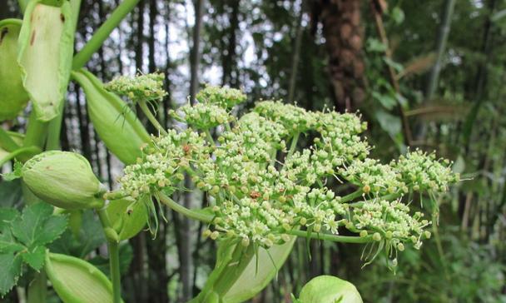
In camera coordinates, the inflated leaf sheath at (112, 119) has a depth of 412 mm.
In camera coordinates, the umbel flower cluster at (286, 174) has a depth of 369 mm.
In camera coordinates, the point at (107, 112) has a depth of 413 mm.
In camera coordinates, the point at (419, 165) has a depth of 407 mm.
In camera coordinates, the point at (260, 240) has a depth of 342 mm.
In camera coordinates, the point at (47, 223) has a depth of 392 mm.
